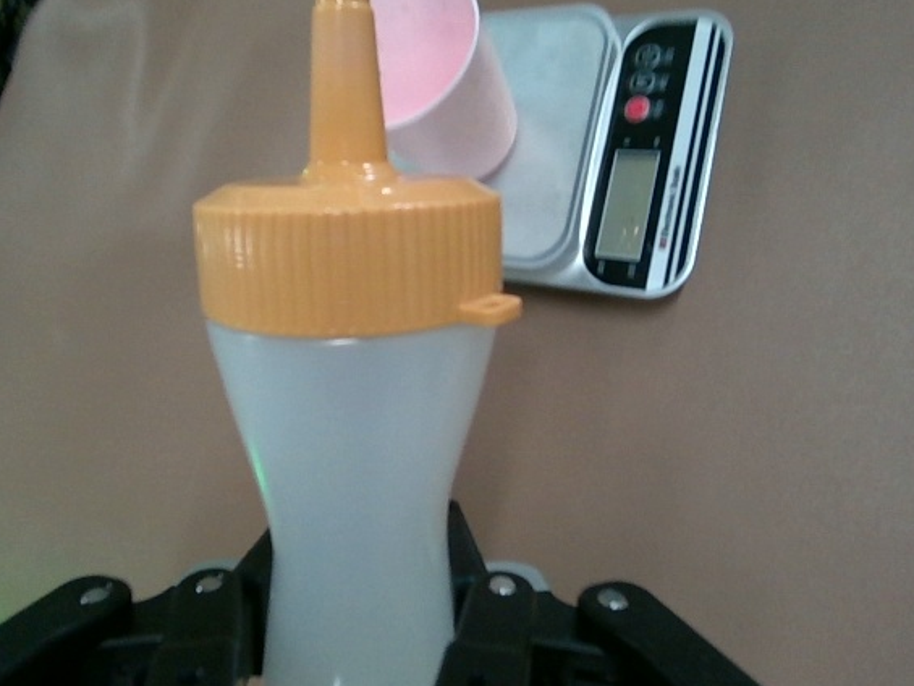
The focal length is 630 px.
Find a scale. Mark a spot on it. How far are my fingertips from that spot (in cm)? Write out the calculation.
Where the fingertips would meet: pixel (377, 534), depth ≈ 16.4 cm
Scale: pixel (602, 178), depth ≈ 31.1 cm
Forward = object depth − fingertip depth = 31.1 − 16.4 = 14.7 cm
Right of the fingertips ≈ 10.3 cm
Down from the fingertips ≈ -12.4 cm
Total distance = √(forward² + right² + down²) = √(14.7² + 10.3² + (-12.4)²) = 21.8 cm
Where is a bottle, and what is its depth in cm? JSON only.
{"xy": [355, 304], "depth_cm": 8.5}
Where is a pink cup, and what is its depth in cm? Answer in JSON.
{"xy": [448, 105], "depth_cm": 24.9}
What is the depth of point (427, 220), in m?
0.087
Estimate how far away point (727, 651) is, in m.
0.262
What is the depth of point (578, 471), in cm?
30.6
